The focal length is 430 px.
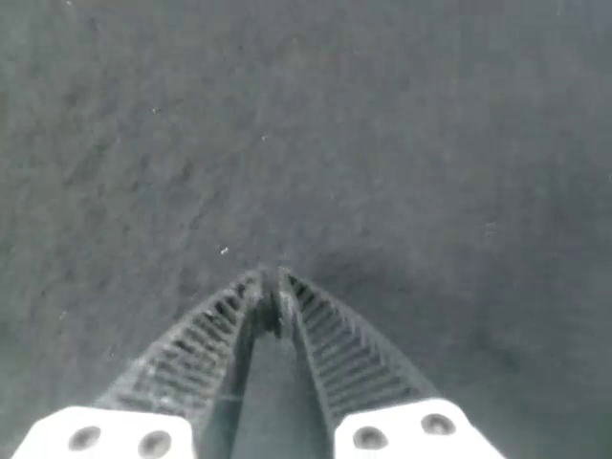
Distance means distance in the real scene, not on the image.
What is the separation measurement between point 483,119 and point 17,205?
170mm

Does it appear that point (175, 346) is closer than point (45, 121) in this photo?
Yes

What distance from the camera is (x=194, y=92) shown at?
6.37 inches

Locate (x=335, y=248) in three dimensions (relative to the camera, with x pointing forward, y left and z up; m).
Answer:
(0.153, -0.012, -0.008)

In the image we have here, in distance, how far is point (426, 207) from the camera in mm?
160

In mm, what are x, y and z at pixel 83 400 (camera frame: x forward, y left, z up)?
(135, 67, -54)

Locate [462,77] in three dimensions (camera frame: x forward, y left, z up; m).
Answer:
(0.171, -0.063, 0.057)

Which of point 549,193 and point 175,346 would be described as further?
point 549,193

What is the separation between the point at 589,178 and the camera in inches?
6.54

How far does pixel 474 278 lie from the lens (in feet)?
0.517

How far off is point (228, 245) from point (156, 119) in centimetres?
5.4

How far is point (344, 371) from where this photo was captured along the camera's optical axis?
0.092 m

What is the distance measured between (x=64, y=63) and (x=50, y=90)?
0.012m

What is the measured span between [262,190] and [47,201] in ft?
0.238

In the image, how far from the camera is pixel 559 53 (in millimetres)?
175

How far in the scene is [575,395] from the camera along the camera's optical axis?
0.154m

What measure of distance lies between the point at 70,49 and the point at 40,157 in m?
0.043

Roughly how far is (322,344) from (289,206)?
0.210ft

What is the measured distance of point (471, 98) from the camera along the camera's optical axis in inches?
6.68

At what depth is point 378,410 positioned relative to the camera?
0.080m
